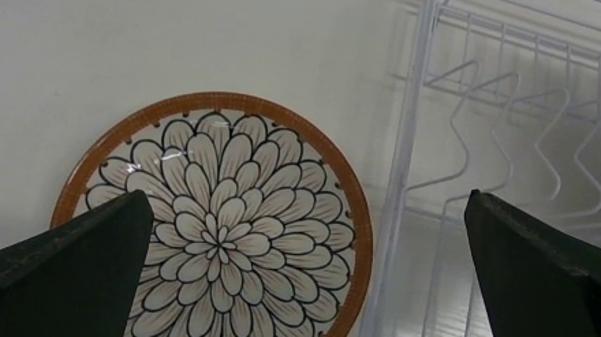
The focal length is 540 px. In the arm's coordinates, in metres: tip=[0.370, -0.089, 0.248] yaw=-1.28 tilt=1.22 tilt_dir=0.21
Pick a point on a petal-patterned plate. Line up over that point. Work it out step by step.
Petal-patterned plate: pixel (256, 274)
Where the gripper would land: (244, 277)
Offset right in the picture ≈ 0.008 m
Offset up in the picture ≈ 0.002 m
Picture right, in the arm's axes = (cos(yaw), sin(yaw)) = (cos(-1.28), sin(-1.28)) = (0.287, -0.958)
Picture up, in the arm's axes = (-sin(yaw), cos(yaw)) = (0.958, 0.287)
Move = offset right · picture right + offset up · picture up = 0.008 · (0.287, -0.958) + 0.002 · (0.958, 0.287) = (0.004, -0.007) m
Goal = tip + move = (0.370, -0.089) + (0.004, -0.007) = (0.374, -0.096) m
Distance to move = √(0.004² + (-0.007)²) = 0.008 m
Lined up before the move (within 0.02 m)? 0.008 < 0.02, so yes
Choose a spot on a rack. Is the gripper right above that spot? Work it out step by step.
Rack: pixel (544, 29)
Where the gripper would land: (244, 277)
Offset right in the picture ≈ 0.259 m
Offset up in the picture ≈ 0.219 m
Picture right, in the arm's axes = (cos(yaw), sin(yaw)) = (cos(-1.28), sin(-1.28)) = (0.287, -0.958)
Picture up, in the arm's axes = (-sin(yaw), cos(yaw)) = (0.958, 0.287)
Move = offset right · picture right + offset up · picture up = 0.259 · (0.287, -0.958) + 0.219 · (0.958, 0.287) = (0.284, -0.185) m
Goal = tip + move = (0.370, -0.089) + (0.284, -0.185) = (0.654, -0.274) m
Distance to move = √(0.284² + (-0.185)²) = 0.339 m
Lined up (within 0.02 m)? 0.339 ≥ 0.02, so no
